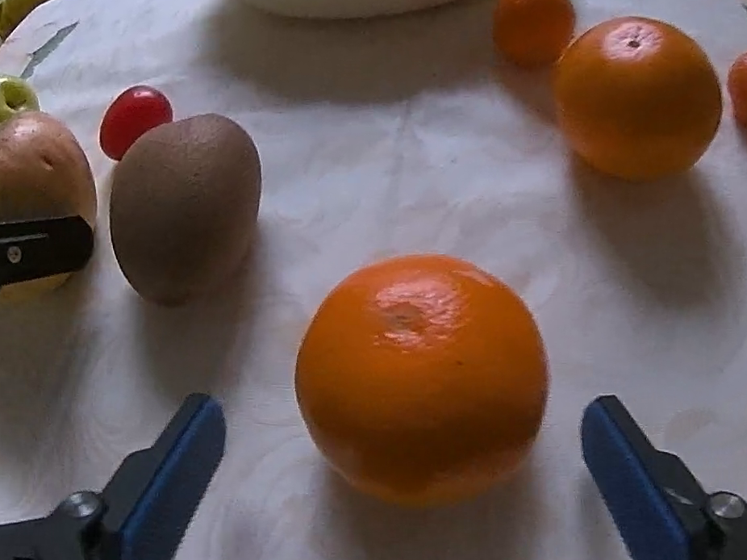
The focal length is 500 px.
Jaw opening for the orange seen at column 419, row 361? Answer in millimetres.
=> Somewhere near 53mm.
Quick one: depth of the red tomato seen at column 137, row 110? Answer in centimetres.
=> Depth: 17.6cm.
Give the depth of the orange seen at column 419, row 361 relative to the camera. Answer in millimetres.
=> Roughly 92mm from the viewpoint.
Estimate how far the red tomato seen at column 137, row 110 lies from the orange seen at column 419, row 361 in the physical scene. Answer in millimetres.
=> I'd say 162mm.
